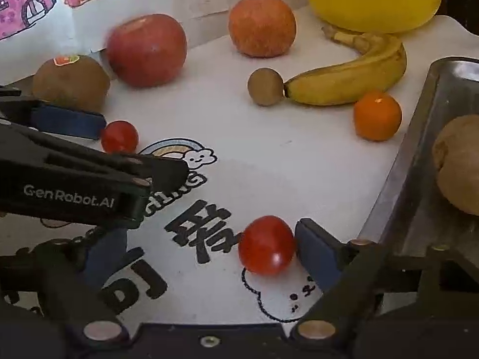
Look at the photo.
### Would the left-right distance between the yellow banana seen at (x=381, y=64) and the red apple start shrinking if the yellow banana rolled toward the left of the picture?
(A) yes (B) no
(A) yes

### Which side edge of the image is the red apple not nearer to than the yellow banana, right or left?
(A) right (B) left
(A) right

